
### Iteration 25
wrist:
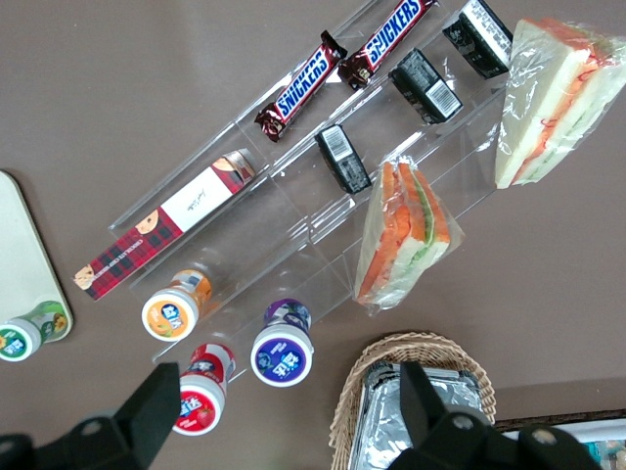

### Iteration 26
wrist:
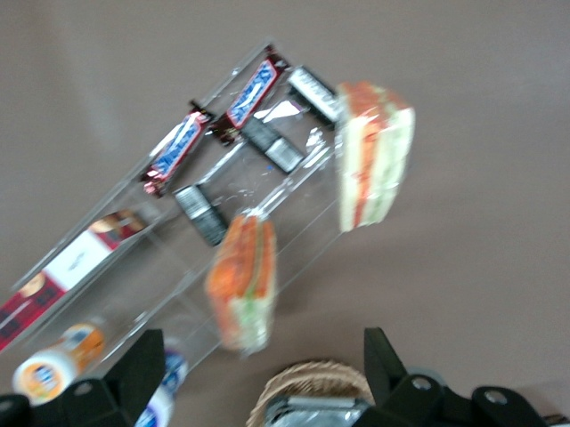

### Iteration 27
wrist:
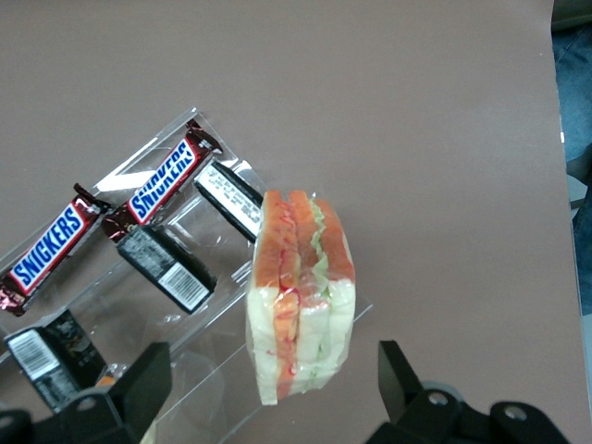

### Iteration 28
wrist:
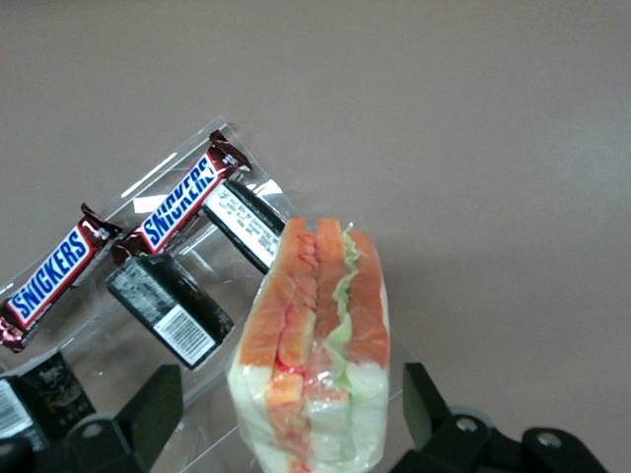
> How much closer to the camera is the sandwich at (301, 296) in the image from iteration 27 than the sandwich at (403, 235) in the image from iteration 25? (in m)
0.129 m
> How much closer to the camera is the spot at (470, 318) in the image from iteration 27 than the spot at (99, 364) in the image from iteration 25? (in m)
0.149 m
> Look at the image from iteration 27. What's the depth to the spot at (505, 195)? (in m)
0.448 m
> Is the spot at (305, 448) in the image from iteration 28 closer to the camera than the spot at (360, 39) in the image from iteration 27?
yep
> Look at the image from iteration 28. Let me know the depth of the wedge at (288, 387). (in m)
0.116 m
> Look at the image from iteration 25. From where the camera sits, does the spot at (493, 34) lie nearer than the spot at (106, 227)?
yep
